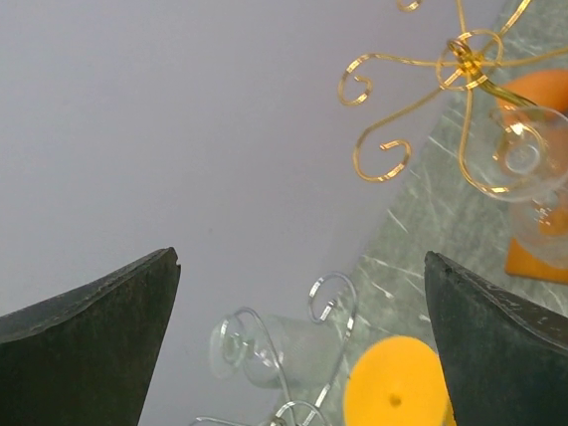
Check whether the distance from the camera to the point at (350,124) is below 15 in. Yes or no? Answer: no
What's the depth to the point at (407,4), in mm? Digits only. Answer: 642
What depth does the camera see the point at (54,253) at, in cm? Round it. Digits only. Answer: 51
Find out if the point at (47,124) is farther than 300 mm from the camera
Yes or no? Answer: yes
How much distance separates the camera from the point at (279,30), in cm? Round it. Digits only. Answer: 56
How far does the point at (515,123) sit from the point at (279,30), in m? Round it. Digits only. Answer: 0.36
